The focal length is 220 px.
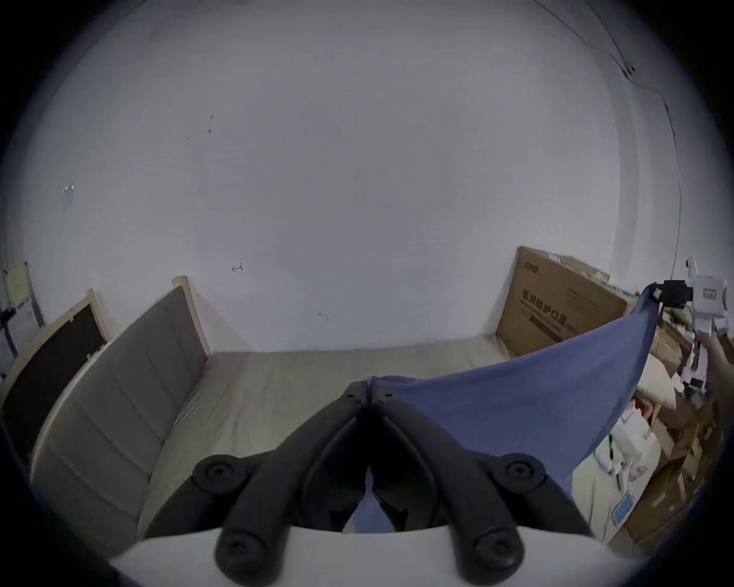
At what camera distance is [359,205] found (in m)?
0.718

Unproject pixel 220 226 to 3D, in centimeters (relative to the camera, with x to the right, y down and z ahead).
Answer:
(-54.3, -25.0, 65.9)

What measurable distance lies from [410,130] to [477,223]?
0.463 m

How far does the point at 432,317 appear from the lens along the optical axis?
965 millimetres

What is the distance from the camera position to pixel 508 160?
0.696m

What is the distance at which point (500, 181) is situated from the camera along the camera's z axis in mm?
738

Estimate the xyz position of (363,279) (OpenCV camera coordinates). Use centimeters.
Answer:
(-1.4, -5.8, 83.8)

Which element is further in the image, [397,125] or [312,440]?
[397,125]

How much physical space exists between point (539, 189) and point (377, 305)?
0.987 metres

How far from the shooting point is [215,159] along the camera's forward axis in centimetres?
55.1

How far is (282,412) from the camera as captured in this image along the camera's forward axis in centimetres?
61.9

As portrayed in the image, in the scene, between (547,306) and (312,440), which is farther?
(547,306)

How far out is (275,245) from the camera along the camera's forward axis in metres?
0.729

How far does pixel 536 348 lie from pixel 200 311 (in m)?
1.521

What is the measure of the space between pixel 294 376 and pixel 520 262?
3.781 feet

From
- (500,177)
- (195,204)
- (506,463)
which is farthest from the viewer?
(500,177)

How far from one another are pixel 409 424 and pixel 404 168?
2.605 ft

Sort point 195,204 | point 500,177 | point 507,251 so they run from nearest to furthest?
point 195,204 < point 500,177 < point 507,251

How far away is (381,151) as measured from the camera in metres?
0.646

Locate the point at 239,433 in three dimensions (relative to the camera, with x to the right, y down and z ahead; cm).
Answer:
(-40.0, 43.5, 51.3)

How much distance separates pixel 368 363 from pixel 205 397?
26.67 inches

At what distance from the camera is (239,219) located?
0.664 metres
